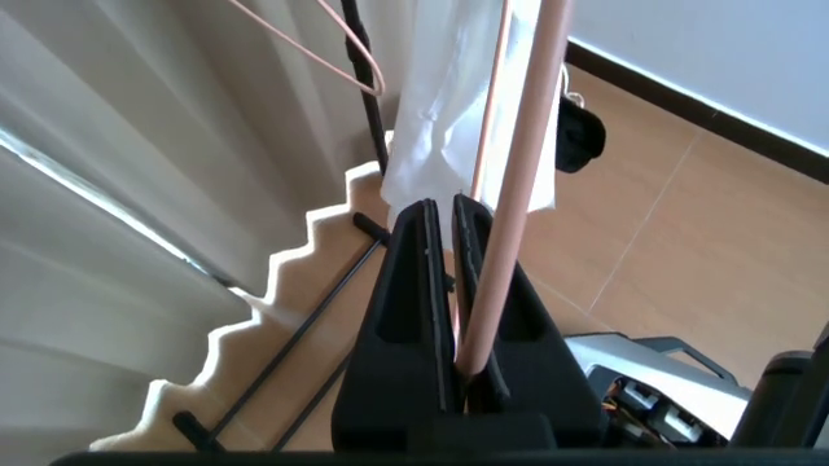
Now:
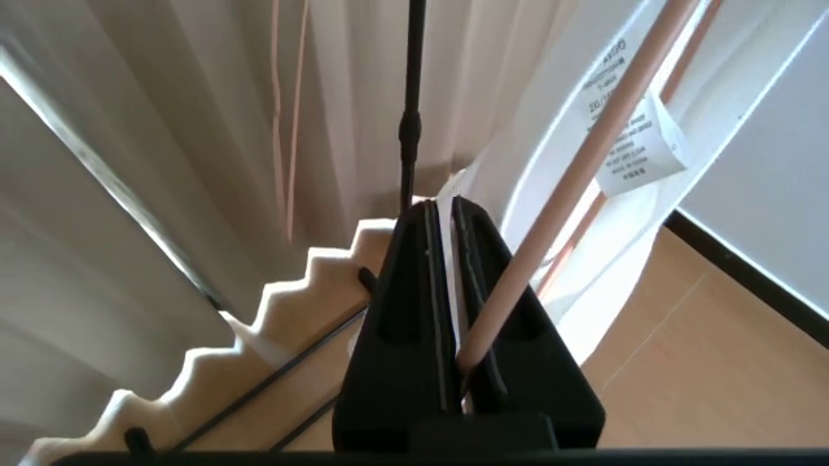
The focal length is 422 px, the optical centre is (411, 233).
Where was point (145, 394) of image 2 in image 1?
[179, 380]
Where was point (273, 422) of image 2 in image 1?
[308, 377]
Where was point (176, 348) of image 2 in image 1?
[198, 332]
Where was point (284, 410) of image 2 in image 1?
[315, 365]
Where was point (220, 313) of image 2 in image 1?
[231, 290]
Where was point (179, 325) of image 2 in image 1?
[191, 309]
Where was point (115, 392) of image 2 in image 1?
[151, 384]
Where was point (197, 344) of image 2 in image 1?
[217, 325]
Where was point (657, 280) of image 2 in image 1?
[649, 158]
